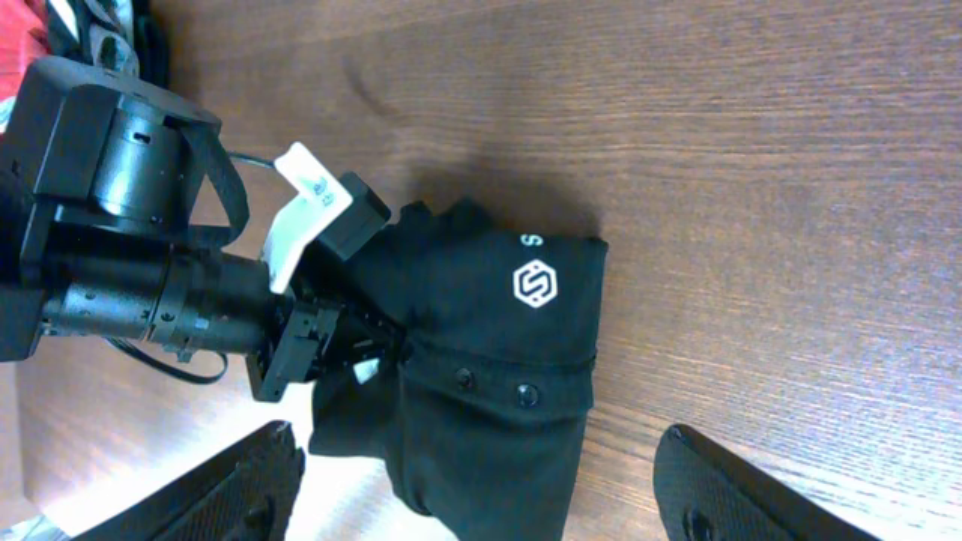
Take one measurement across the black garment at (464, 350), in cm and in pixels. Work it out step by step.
True size: about 18.4 cm
Edges: (426, 513), (494, 226)
Apparent size = sqrt((494 - 426)^2 + (513 - 226)^2) = 295 px
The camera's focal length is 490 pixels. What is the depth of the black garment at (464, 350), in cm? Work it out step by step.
Distance = focal length * true size / apparent size = 490 * 18.4 / 295 = 30.6 cm
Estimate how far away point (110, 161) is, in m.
0.199
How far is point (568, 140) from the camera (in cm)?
29.6
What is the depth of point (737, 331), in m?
0.256
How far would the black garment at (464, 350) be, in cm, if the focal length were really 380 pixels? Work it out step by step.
Distance = focal length * true size / apparent size = 380 * 18.4 / 295 = 23.7 cm
